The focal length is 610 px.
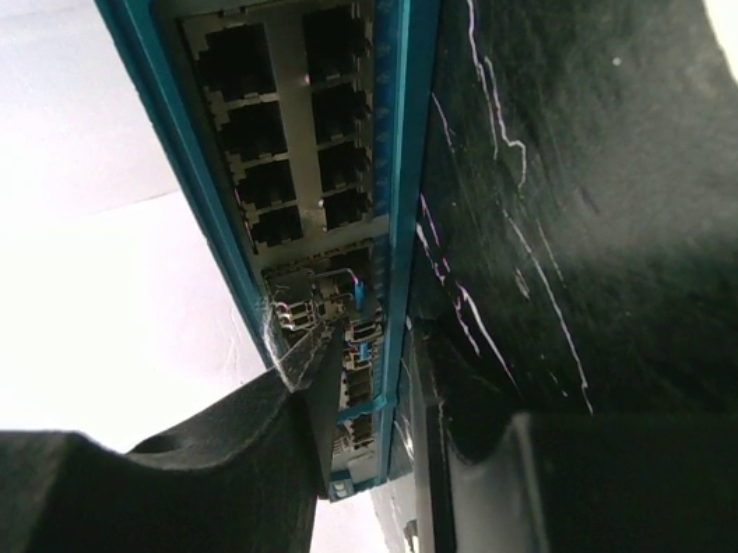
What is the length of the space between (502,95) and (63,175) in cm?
88.4

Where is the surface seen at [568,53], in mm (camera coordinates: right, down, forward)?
(19, -22, 57)

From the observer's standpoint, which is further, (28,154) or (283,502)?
(28,154)

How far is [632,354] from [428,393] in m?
0.039

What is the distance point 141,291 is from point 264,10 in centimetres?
92.6

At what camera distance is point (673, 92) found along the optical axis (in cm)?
4.5

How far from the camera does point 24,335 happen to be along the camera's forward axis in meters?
0.910

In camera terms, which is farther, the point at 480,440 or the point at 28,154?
the point at 28,154

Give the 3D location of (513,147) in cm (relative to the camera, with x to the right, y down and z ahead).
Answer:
(1.8, -1.6, 7.6)

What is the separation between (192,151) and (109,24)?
2.3cm

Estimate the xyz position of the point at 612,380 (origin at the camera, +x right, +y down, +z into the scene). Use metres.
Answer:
(0.029, 0.012, 0.069)

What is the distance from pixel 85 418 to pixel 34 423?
0.226 ft

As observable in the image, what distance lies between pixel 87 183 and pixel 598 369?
0.919 m

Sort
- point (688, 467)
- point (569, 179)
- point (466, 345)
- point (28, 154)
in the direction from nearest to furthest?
point (688, 467) < point (569, 179) < point (466, 345) < point (28, 154)

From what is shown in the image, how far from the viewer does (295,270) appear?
0.443 ft

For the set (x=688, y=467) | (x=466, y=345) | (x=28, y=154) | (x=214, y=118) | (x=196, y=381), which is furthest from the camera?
(x=196, y=381)

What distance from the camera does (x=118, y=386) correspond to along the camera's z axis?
89.9 centimetres

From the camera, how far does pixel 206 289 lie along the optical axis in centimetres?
94.4

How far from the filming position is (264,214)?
11.7 cm

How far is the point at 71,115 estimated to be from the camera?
0.728 meters

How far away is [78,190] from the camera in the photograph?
0.881 m

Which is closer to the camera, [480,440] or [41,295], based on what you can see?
[480,440]

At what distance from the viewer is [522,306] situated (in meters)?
0.089
